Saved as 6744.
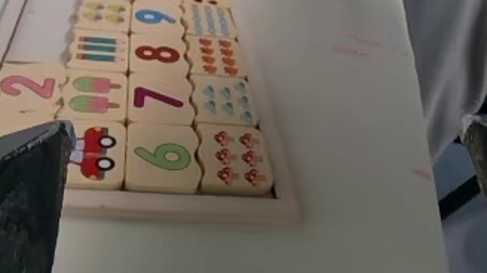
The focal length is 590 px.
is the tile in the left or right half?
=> Left
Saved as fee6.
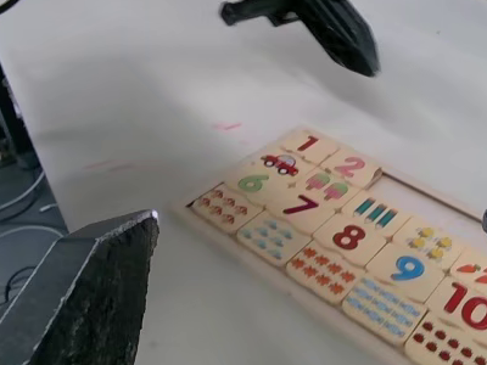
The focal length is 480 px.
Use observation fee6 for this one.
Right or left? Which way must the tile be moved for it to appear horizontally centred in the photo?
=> Left
